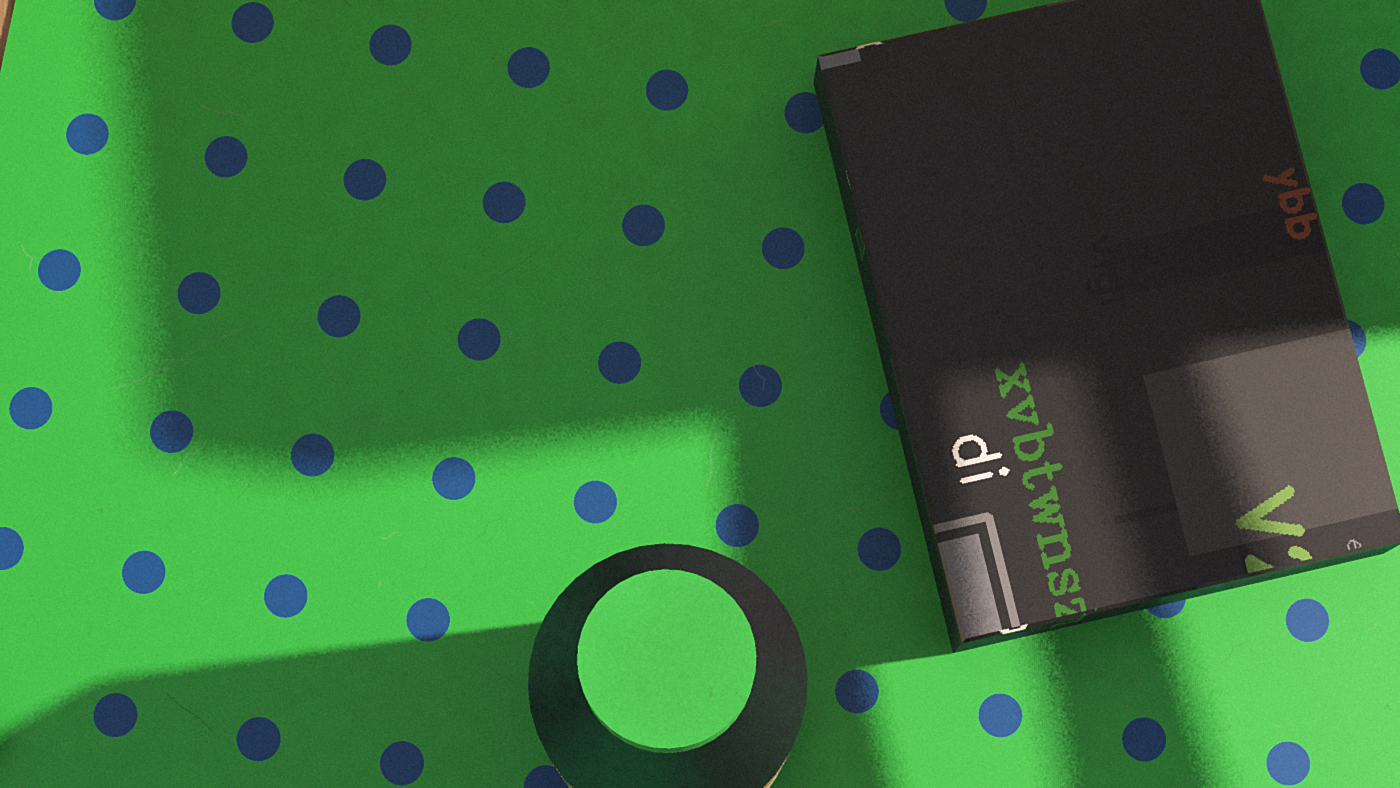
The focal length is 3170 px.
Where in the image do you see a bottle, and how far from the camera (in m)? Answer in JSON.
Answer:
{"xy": [667, 674], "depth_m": 0.531}

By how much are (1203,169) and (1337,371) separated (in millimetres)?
52

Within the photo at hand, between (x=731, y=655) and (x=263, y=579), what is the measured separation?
189 mm

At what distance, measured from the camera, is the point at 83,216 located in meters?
0.706

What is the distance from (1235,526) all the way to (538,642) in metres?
0.171

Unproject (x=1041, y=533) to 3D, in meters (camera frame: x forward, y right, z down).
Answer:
(0.670, 0.072, 0.029)

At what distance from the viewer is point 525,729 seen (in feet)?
2.254

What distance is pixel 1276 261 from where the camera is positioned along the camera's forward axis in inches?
26.80

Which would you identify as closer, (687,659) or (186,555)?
(687,659)

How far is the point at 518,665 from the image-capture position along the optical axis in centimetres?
68.9

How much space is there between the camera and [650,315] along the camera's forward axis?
2.306ft

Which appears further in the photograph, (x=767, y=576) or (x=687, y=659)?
(x=767, y=576)

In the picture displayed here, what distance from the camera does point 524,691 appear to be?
2.258ft

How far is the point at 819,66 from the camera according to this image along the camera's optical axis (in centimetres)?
69.0

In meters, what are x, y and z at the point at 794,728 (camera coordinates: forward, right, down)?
(0.575, 0.017, 0.061)

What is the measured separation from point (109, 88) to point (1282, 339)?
0.265 m

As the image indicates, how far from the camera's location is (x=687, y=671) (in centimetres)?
53.1
